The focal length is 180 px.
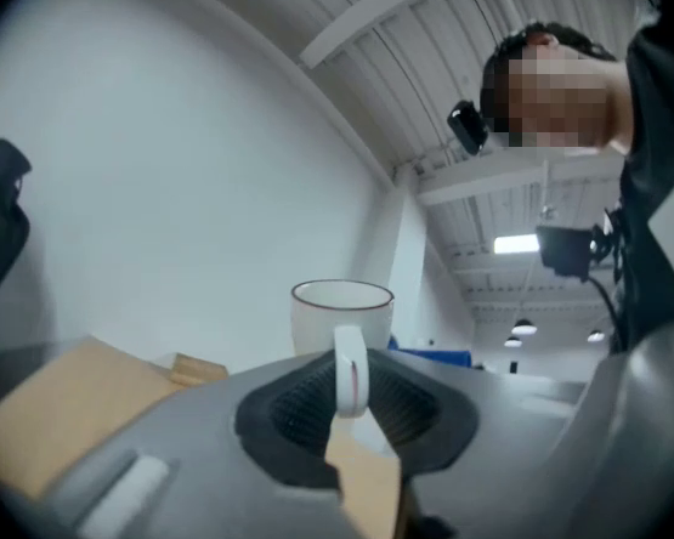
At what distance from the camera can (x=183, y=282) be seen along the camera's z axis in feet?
2.043

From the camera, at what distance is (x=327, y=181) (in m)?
1.161

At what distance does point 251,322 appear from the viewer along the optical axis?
2.685ft

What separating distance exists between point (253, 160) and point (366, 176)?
97.5 cm

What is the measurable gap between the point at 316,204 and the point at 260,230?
408 millimetres

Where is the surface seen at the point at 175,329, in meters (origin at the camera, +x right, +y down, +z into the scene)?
(-0.652, 0.249, 0.587)

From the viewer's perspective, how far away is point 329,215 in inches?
46.30

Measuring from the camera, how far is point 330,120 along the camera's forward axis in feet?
3.785

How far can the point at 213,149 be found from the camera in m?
0.665

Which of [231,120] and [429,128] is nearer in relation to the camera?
[231,120]

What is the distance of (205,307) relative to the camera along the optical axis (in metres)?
0.681

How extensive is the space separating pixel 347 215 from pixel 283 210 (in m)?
0.512

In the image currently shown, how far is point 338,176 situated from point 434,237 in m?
1.781

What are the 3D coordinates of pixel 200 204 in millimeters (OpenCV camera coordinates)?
(-589, -275, 659)

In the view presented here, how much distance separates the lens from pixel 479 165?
1.275 meters

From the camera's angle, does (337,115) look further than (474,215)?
No

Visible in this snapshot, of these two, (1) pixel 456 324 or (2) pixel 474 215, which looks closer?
(2) pixel 474 215
